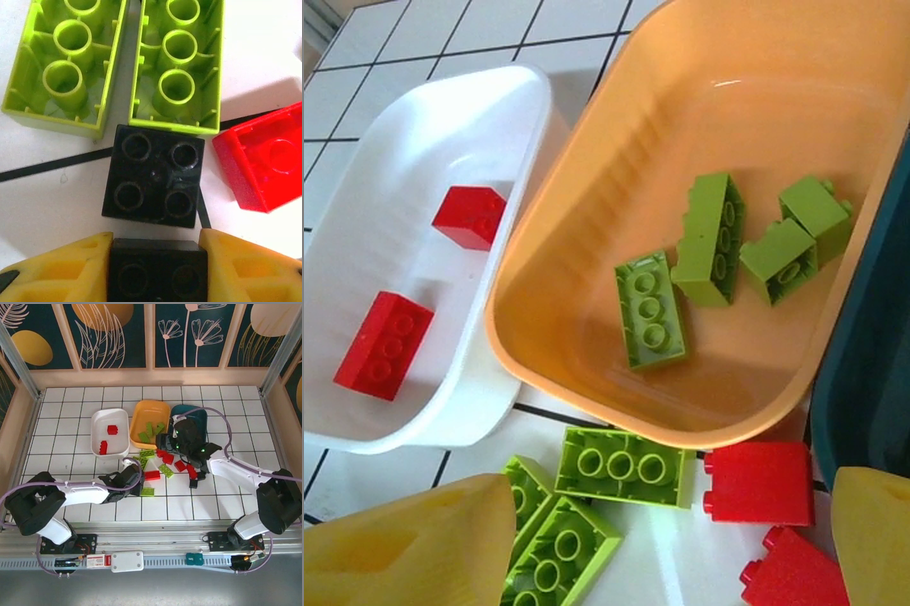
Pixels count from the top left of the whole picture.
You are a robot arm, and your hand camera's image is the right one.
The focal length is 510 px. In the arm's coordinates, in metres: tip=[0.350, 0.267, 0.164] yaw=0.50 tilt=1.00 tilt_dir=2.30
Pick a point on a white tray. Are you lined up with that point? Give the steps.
White tray: at (493, 377)
Going straight down, the gripper lands at: (776, 540)
Offset right in the picture ≈ -0.132 m
Offset up in the picture ≈ 0.080 m
Picture right, in the arm's axes = (cos(yaw), sin(yaw)) = (cos(0.50), sin(0.50)) = (0.878, 0.479)
Picture up, in the arm's axes = (-sin(yaw), cos(yaw)) = (-0.479, 0.878)
Move = offset right × picture right + offset up × picture up = -0.132 × (0.878, 0.479) + 0.080 × (-0.479, 0.878) = (-0.154, 0.007) m
Target = tip + move = (0.350, 0.267) + (-0.154, 0.007) = (0.196, 0.274) m
Distance to move = √((-0.154)² + 0.007²) = 0.154 m
Lined up (within 0.02 m)? 0.154 ≥ 0.02, so no
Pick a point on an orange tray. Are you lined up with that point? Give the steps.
Orange tray: at (634, 115)
Going straight down, the gripper lands at: (776, 540)
Offset right in the picture ≈ -0.052 m
Offset up in the picture ≈ 0.234 m
Picture right, in the arm's axes = (cos(yaw), sin(yaw)) = (cos(0.50), sin(0.50)) = (0.878, 0.479)
Picture up, in the arm's axes = (-sin(yaw), cos(yaw)) = (-0.479, 0.878)
Move = offset right × picture right + offset up × picture up = -0.052 × (0.878, 0.479) + 0.234 × (-0.479, 0.878) = (-0.158, 0.181) m
Target = tip + move = (0.350, 0.267) + (-0.158, 0.181) = (0.192, 0.448) m
Distance to move = √((-0.158)² + 0.181²) = 0.240 m
Lined up (within 0.02 m)? 0.240 ≥ 0.02, so no
